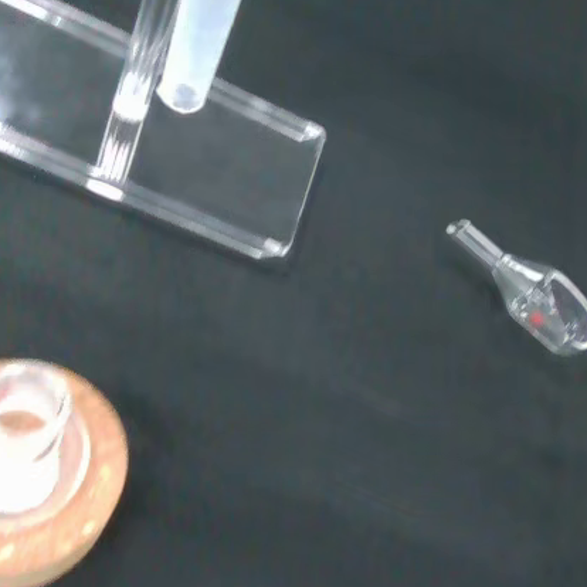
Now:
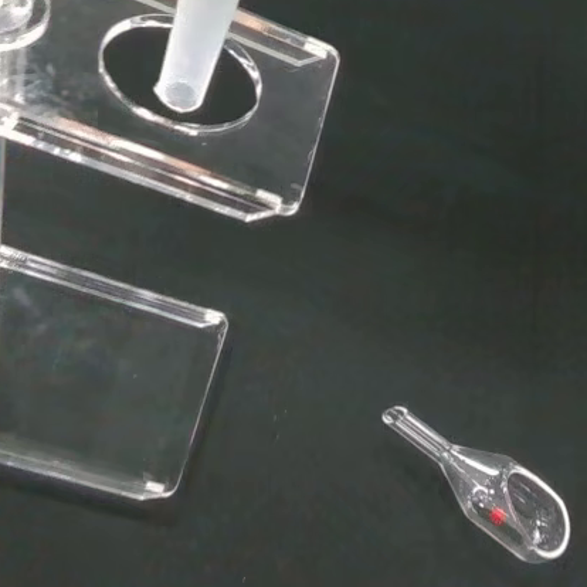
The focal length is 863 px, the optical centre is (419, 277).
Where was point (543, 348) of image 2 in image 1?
[576, 203]
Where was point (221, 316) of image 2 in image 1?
[320, 130]
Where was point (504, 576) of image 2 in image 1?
[539, 361]
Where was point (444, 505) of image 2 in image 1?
[493, 303]
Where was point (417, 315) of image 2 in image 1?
[473, 160]
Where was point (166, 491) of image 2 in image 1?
[280, 251]
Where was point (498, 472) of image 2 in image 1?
[541, 278]
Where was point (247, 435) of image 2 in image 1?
[339, 225]
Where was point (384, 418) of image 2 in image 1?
[449, 228]
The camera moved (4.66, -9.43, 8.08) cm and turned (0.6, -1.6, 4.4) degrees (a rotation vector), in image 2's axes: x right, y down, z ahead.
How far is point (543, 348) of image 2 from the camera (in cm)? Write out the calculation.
In image 1: (576, 203)
Lens distortion: small
Corrected for the turn = (576, 203) rotated by (-0.6, 1.6, -4.4) degrees = (595, 199)
Shift in y = 199 - 348 = -149 px
Pixels from centre = 199 - 277 = -78 px
Depth = (focal length * move down - pixels from centre * move ahead) / shift = (863 * (-9.43) - (-78) * 8.08) / (-149) = (-8138.09 - (-630.24)) / (-149) = -7507.85 / (-149) = 50.4 cm
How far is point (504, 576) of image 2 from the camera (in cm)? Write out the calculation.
In image 1: (539, 361)
Lens distortion: small
Corrected for the turn = (539, 361) rotated by (-0.6, 1.6, -4.4) degrees = (570, 360)
Shift in y = 360 - 576 = -216 px
Pixels from centre = 360 - 277 = 83 px
Depth = (focal length * move down - pixels from centre * move ahead) / shift = (863 * (-9.43) - 83 * 8.08) / (-216) = (-8138.09 - 670.64) / (-216) = -8808.73 / (-216) = 40.8 cm
